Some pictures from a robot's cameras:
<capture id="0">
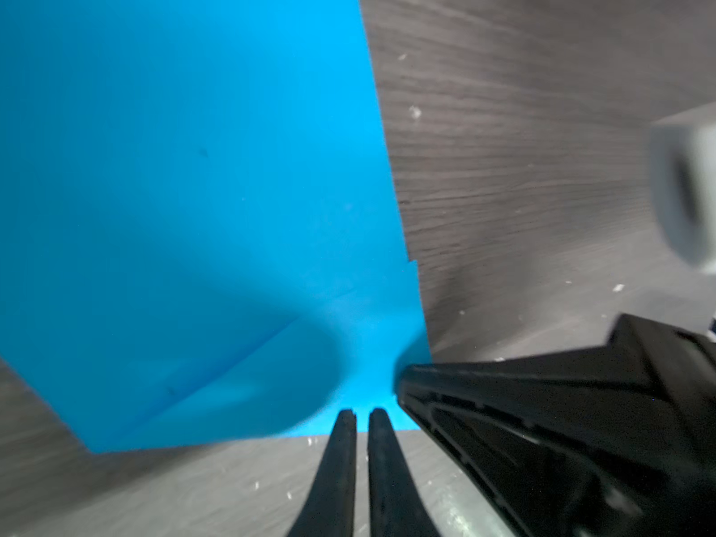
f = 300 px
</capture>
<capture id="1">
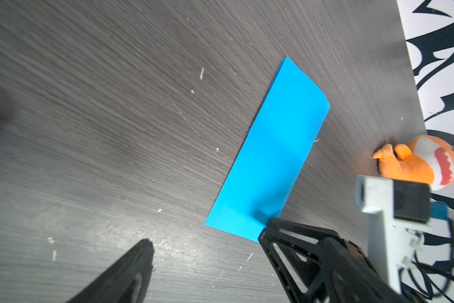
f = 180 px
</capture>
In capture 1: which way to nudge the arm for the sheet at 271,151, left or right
right
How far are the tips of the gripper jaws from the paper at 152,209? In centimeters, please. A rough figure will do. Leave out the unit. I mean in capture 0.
8
